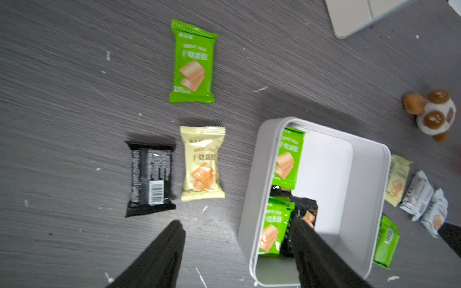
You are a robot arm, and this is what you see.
Relative to the gripper's fingertips, the closer of the black packet located at (x=151, y=157) and the storage box located at (x=344, y=163) is the black packet.
Relative to the green packet located at (x=196, y=40), the gripper is on the right.
Left/right direction to push the pale yellow packet located at (x=202, y=139) to the storage box located at (x=344, y=163): right.
Toward the green packet located at (x=196, y=40), the black packet located at (x=151, y=157) must move in the image in this vertical direction: up.
In image terms, the vertical direction the pale yellow packet located at (x=202, y=139) must move to reach the green packet located at (x=196, y=40) is up.
